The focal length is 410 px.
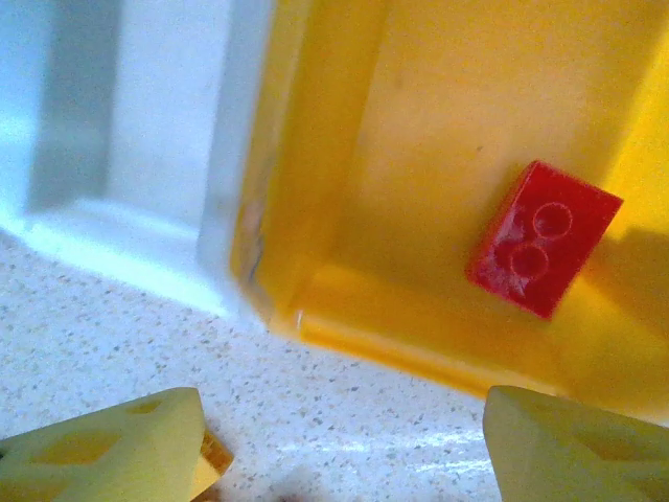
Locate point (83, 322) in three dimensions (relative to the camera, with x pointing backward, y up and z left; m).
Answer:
(-0.233, -0.039, 0.145)

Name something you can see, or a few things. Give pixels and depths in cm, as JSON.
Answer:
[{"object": "white bin", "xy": [125, 115], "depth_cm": 19.5}, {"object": "red brick", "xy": [544, 251], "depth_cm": 13.3}, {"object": "yellow-orange bin", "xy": [418, 157], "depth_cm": 16.8}]

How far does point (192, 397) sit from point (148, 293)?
0.147m

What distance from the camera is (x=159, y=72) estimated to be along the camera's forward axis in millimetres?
186

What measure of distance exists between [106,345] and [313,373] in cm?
12.4

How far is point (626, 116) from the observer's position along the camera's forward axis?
147 mm

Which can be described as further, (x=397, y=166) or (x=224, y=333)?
(x=224, y=333)

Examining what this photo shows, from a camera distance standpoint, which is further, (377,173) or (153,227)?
(153,227)

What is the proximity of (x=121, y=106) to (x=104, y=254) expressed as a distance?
0.077 meters

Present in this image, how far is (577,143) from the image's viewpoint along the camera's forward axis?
153 millimetres

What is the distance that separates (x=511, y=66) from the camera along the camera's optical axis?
154mm

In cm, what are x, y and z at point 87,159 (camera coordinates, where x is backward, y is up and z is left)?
(-20.3, 4.8, 12.5)

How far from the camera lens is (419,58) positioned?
0.526ft

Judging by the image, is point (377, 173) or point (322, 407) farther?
point (322, 407)

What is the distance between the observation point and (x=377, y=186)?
0.570 feet

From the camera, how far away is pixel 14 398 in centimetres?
26.1

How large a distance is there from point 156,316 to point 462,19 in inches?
7.88

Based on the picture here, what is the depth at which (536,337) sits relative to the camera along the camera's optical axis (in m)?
0.160
